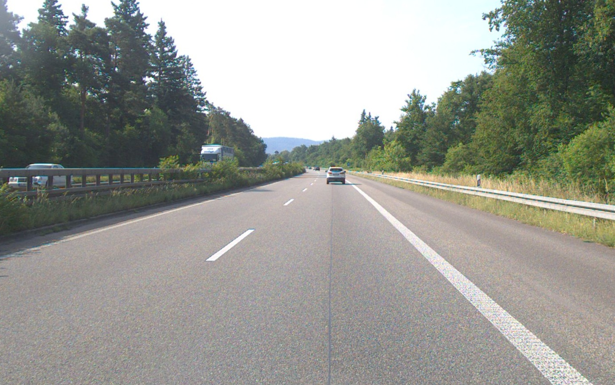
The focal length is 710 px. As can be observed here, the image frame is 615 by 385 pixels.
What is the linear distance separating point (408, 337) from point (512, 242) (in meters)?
8.56

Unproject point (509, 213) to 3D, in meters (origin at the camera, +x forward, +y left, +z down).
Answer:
(22.81, -6.55, 0.65)

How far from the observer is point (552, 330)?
6654 mm

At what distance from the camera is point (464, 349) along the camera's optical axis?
5.92 m

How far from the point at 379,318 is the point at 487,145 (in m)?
64.2

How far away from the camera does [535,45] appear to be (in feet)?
197

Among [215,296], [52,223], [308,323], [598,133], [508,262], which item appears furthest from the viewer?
[598,133]

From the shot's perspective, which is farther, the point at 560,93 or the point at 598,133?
the point at 560,93

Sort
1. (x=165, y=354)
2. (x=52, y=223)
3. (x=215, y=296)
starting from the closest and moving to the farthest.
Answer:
(x=165, y=354) → (x=215, y=296) → (x=52, y=223)

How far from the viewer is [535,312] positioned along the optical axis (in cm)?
756

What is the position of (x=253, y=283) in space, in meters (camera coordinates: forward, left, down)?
(9.43, 0.71, 1.13)

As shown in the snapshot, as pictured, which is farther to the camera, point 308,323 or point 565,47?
point 565,47

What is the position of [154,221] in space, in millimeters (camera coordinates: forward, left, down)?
(19782, 4156, 740)

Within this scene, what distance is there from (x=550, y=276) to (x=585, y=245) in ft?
14.6

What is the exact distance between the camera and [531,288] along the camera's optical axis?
29.2ft

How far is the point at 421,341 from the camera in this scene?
6311 mm

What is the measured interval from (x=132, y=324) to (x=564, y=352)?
13.2ft

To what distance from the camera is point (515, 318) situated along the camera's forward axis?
717 cm

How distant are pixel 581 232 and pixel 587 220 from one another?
21.9 inches

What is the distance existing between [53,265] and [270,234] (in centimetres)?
572

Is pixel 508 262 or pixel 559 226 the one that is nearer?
pixel 508 262

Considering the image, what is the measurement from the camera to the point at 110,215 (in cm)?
2117

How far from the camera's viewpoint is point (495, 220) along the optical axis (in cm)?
2071
